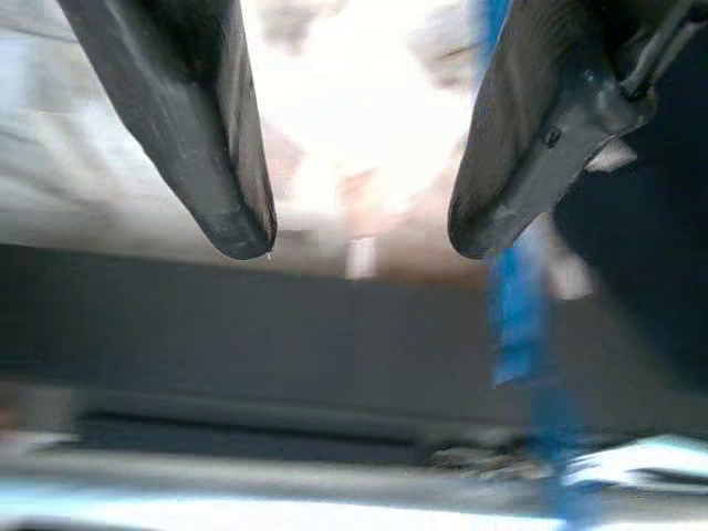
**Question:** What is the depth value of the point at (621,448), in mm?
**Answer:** 849 millimetres

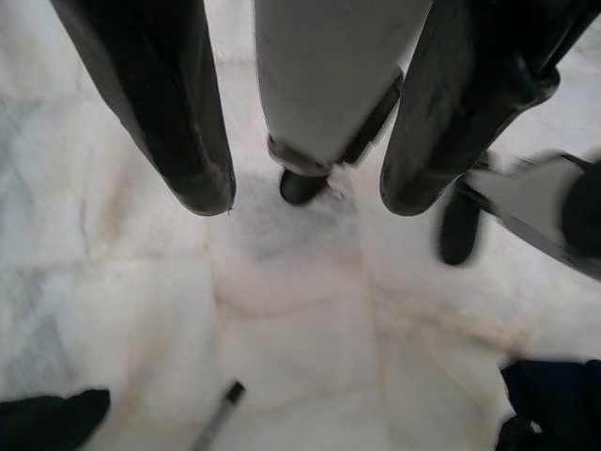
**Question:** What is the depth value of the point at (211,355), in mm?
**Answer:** 611 millimetres

